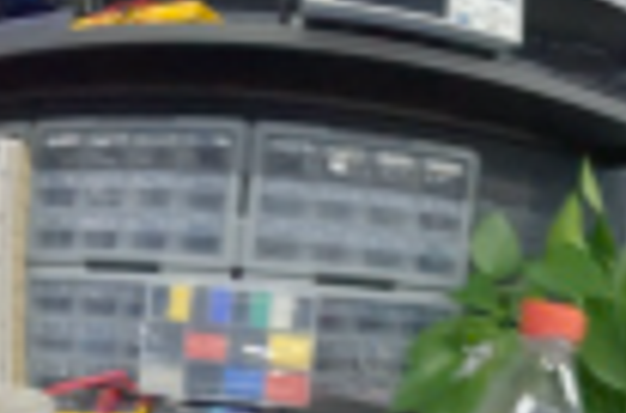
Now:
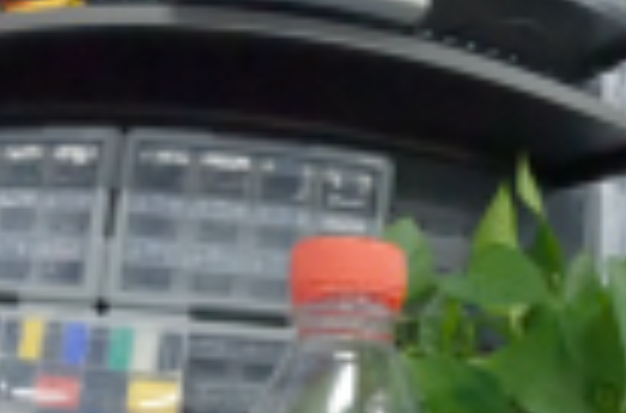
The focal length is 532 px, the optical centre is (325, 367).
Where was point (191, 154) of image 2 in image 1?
[314, 146]
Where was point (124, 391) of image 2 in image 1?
[265, 345]
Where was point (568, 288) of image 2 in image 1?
[619, 273]
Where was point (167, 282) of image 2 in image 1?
[294, 253]
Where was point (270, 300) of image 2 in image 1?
[381, 268]
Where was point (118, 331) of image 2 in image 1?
[257, 294]
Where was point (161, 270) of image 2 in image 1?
[289, 243]
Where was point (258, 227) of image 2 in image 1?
[370, 208]
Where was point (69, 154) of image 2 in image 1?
[201, 143]
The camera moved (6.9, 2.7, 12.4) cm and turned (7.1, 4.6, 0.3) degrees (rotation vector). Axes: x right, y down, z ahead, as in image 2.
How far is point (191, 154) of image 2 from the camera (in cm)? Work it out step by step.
Same point in image 1: (314, 146)
Lens distortion: too large to triangulate
Depth: about 49.2 cm
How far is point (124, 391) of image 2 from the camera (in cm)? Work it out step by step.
Same point in image 1: (265, 345)
Lens distortion: too large to triangulate
Depth: about 46.2 cm
